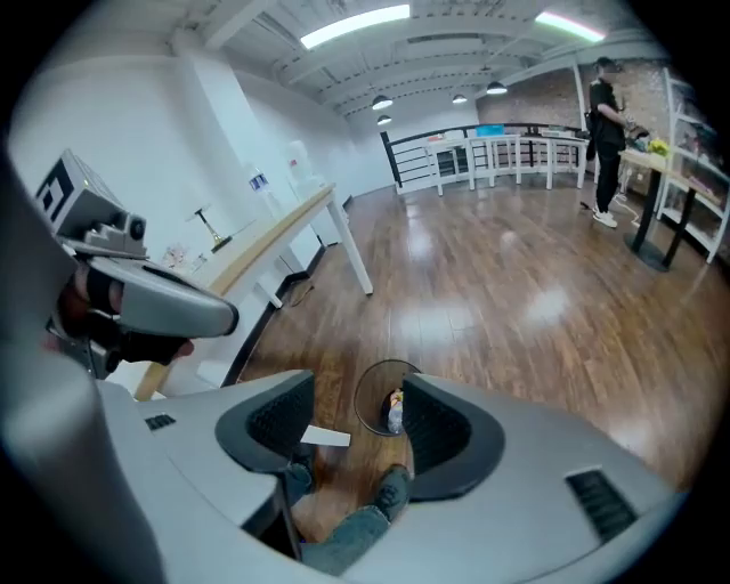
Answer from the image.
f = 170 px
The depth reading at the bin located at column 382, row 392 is 0.716 m.
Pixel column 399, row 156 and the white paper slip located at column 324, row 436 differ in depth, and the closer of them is the white paper slip located at column 324, row 436.
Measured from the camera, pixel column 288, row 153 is 1.485 m away.
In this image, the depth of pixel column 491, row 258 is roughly 1.041 m.
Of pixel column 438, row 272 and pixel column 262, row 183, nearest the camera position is pixel column 262, row 183.
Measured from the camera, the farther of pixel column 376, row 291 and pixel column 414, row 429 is pixel column 376, row 291.
